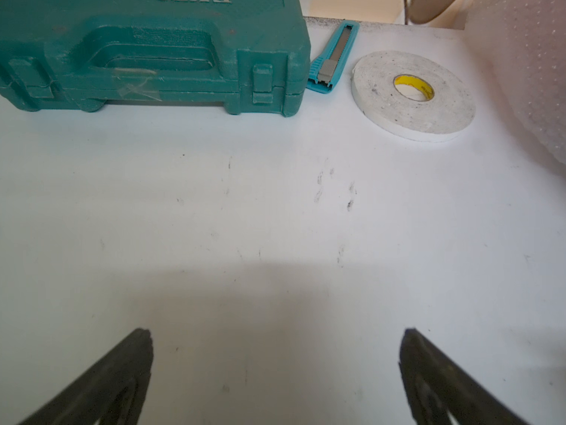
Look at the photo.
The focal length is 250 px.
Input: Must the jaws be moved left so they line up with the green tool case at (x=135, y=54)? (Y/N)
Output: Y
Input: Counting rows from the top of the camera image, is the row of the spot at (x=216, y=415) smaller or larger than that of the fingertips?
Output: larger
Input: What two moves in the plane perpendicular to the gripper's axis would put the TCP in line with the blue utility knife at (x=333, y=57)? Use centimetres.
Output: right: 6.2cm and up: 9.3cm
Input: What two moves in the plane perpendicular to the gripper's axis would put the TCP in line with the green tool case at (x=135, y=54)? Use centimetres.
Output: left: 11.8cm and up: 9.4cm
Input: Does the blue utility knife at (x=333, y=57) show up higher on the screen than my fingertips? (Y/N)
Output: Y
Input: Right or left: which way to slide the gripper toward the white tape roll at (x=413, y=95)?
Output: right
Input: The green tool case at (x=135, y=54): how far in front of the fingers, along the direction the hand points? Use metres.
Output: 0.176m
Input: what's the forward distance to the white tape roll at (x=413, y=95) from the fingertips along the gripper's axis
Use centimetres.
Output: 22.0cm
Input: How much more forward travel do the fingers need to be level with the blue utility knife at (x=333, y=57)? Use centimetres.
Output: 24.1cm
